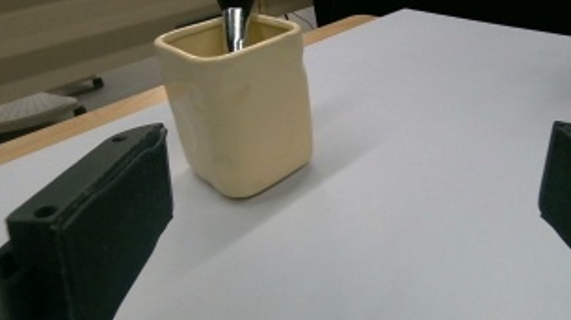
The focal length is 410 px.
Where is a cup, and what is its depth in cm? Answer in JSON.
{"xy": [237, 105], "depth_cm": 24.8}
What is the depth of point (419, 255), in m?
0.23
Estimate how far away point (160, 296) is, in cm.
22.4
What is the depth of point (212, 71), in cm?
23.2
